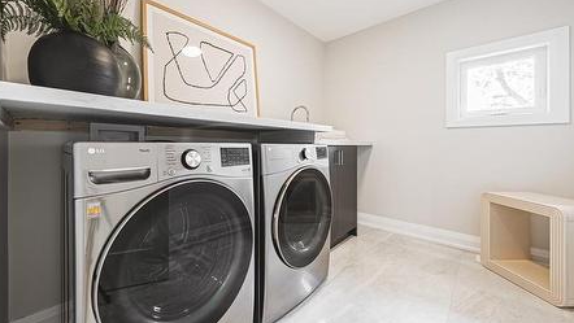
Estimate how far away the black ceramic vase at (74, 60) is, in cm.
69.9
